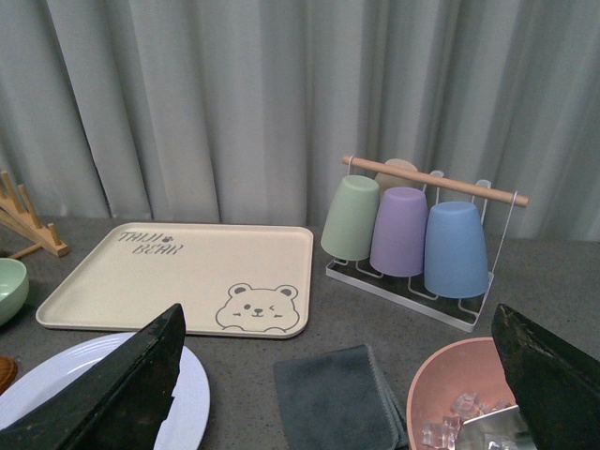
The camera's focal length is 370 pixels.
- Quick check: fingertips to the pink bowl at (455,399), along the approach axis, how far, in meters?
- ~0.158 m
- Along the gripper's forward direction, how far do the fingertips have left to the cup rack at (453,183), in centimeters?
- ~38.4 cm
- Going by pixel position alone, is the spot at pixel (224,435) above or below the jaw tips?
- below
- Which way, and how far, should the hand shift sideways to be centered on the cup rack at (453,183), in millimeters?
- 194 mm right
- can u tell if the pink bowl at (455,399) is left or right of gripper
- right
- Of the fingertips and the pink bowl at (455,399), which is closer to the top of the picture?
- the fingertips
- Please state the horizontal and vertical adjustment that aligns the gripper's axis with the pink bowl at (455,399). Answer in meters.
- 0.145 m right, then 0.260 m down
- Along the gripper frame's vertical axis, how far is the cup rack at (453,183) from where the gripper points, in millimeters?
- 125 mm down
